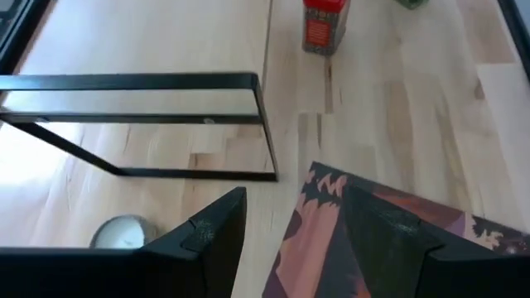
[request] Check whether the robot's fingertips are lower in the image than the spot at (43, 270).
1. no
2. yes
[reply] 1
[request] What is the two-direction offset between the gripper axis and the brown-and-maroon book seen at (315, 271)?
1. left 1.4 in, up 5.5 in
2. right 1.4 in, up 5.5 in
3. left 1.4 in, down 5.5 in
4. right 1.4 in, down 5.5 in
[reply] 4
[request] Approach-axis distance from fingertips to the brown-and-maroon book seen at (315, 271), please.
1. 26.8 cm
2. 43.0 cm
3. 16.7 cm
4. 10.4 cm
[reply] 4
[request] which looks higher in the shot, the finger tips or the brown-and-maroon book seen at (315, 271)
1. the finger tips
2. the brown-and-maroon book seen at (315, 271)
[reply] 1
